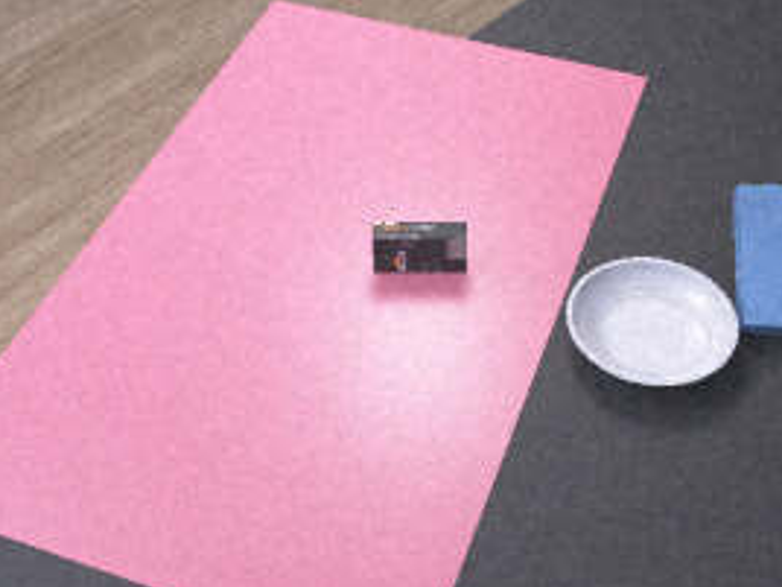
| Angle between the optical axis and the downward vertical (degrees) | 42 |
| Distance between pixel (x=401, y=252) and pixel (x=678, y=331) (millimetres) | 191 |
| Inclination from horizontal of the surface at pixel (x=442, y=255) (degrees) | 89 |
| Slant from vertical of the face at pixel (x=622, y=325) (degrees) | 89 |
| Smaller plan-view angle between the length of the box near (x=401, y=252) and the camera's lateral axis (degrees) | 1 |
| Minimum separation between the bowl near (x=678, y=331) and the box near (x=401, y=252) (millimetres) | 76 |
